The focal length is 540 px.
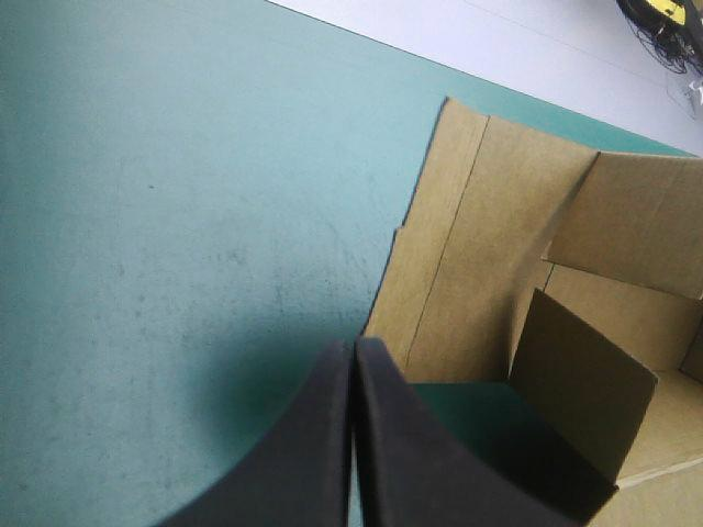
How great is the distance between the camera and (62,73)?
0.379 meters

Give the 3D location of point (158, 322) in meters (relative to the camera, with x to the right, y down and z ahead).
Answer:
(-0.115, 0.052, 0.333)

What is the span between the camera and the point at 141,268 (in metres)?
0.343

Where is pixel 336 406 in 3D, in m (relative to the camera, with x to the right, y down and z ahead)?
(-0.002, 0.028, 0.088)

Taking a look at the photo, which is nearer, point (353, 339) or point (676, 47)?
point (353, 339)

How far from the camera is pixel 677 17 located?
3.374 metres

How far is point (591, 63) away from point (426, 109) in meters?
2.614

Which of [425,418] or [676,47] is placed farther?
[676,47]

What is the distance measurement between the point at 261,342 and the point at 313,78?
267 mm

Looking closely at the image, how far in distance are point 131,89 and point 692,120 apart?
11.573 ft

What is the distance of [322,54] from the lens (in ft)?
1.758

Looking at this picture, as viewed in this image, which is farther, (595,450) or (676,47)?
(676,47)

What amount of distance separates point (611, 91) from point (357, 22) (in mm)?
1588

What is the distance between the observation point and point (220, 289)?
14.33 inches

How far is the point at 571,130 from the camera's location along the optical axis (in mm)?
738

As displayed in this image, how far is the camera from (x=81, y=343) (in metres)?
0.307

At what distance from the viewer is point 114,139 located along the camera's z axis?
37.6 cm
